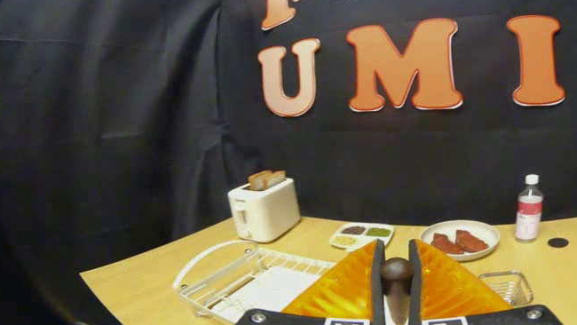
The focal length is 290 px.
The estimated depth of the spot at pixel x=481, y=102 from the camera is 636 mm.
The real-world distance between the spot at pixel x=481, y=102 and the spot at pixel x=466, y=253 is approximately 464 mm.
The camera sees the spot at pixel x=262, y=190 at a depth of 795 mm.
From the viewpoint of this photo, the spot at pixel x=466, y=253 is 525 mm away.
